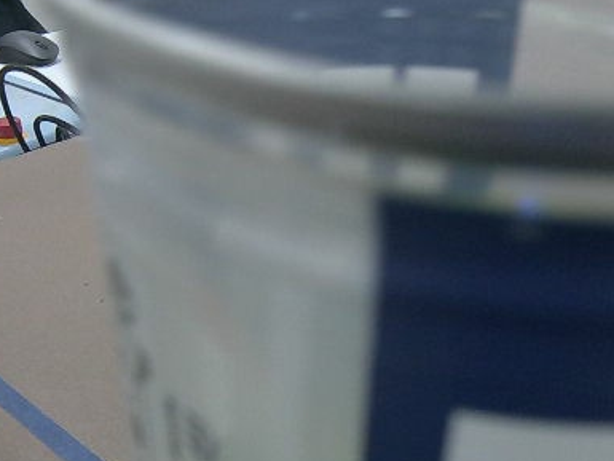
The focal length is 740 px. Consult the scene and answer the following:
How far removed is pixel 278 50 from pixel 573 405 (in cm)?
10.5

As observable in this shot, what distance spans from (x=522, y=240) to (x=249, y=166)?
0.168 ft

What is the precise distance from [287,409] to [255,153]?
0.157ft

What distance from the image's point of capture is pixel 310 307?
12.3 centimetres

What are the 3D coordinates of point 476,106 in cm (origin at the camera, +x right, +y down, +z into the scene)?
(3.3, -2.4, 14.6)

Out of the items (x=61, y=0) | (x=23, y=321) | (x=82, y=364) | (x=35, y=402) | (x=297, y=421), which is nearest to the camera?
(x=297, y=421)

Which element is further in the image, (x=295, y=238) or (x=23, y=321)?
(x=23, y=321)

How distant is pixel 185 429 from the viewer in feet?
0.446

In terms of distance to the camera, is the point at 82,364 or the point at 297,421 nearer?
the point at 297,421

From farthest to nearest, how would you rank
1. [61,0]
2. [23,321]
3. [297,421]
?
1. [23,321]
2. [61,0]
3. [297,421]

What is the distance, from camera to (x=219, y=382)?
0.128m

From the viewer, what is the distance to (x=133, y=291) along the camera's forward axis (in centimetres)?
15.2

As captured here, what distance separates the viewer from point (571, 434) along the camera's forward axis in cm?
13.2

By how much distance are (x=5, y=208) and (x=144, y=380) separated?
1.256 feet

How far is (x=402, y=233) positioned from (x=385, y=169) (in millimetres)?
15

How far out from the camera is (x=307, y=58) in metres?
0.188

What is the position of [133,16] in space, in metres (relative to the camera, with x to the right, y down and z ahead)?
(-0.037, -0.046, 0.162)

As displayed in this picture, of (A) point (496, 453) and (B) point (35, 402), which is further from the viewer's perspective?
(B) point (35, 402)

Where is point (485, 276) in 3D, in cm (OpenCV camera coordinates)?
(3.1, 0.8, 12.6)

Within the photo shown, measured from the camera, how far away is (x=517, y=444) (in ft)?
0.412

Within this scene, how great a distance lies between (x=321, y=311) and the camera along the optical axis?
0.122 metres

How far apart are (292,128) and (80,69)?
59 mm

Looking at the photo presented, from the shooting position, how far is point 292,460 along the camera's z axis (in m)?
0.121
